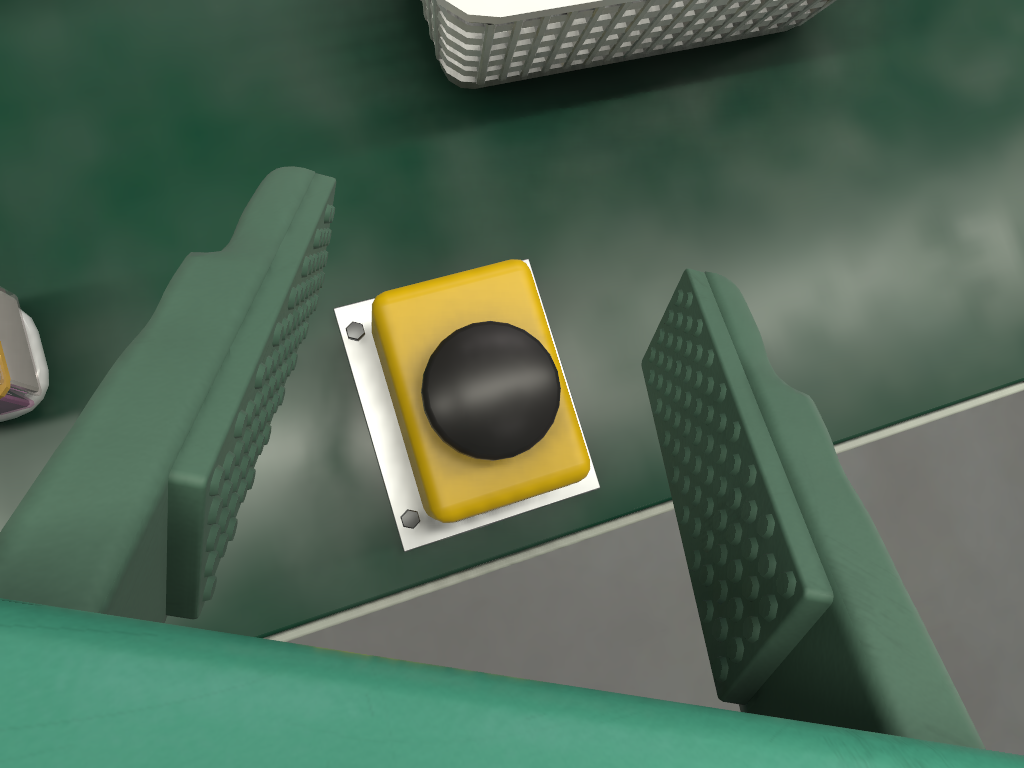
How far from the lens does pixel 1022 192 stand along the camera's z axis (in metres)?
0.292

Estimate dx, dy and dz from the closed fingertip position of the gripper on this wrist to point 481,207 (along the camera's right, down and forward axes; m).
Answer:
(-0.008, -0.034, 0.109)

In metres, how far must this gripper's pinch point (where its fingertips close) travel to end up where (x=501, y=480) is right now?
0.079

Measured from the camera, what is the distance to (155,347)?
0.271ft

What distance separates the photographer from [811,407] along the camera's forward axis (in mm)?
110

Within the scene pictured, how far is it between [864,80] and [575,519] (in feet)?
0.632

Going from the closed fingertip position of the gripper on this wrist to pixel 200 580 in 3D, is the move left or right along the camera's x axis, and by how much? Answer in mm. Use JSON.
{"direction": "left", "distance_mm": 30}

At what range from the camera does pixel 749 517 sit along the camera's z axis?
95mm

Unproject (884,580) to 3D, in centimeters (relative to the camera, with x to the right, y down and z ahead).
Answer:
(4.1, 2.1, 8.5)

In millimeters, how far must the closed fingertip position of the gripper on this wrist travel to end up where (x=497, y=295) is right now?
69

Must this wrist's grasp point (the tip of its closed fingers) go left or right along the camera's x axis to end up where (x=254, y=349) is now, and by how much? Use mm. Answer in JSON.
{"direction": "left", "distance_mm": 27}

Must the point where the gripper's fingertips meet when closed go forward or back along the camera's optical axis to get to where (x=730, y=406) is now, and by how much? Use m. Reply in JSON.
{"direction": "back", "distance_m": 0.036}

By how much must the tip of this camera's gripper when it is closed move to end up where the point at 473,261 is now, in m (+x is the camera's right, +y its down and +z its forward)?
(-0.010, -0.016, 0.106)

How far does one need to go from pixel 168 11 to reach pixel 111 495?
0.753 feet

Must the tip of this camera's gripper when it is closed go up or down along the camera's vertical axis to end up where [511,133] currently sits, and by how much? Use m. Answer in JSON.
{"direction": "up", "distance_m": 0.059}

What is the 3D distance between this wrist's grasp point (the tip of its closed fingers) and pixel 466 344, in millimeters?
55

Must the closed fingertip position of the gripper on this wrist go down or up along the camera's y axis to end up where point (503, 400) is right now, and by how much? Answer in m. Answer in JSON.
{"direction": "down", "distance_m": 0.028}

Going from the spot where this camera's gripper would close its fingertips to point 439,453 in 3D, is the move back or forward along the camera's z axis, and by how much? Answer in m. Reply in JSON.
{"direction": "forward", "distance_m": 0.060}

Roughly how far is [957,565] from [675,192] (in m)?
1.054

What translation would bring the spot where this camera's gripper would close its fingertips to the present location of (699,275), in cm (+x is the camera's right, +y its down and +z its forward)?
(3.4, 0.5, -0.9)
